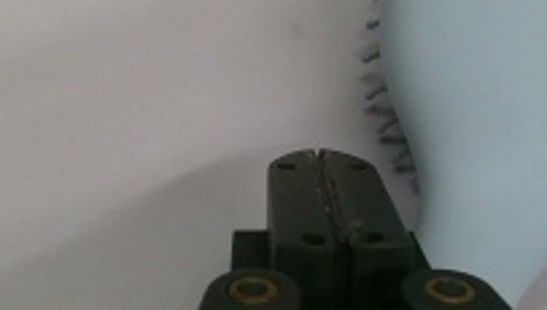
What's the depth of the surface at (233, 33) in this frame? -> Looks like 13.1 cm.
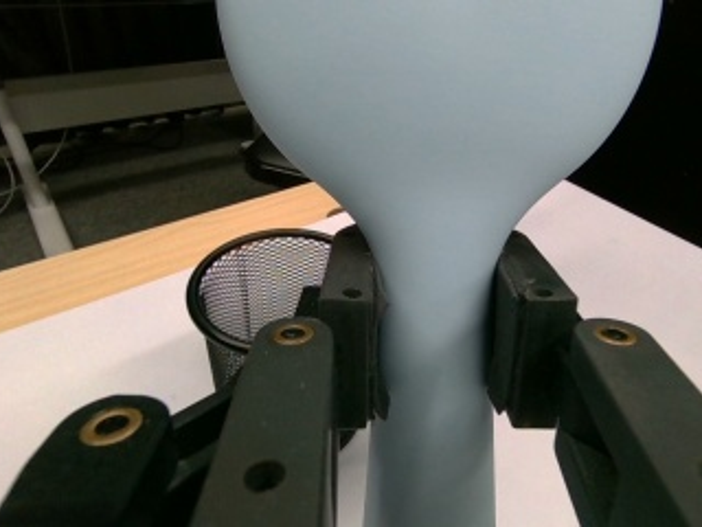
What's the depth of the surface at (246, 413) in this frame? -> Looks like 5.7 cm.
